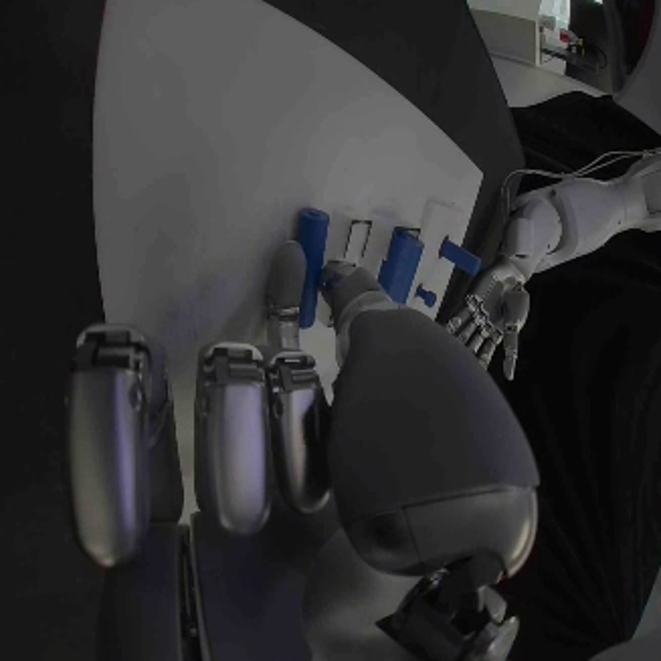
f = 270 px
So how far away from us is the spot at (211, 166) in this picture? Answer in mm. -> 91
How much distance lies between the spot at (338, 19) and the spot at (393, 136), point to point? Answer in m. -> 0.074
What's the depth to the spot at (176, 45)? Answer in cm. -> 6.1
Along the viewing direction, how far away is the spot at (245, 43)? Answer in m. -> 0.077
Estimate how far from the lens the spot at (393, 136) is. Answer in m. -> 0.158
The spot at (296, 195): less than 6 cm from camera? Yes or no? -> no
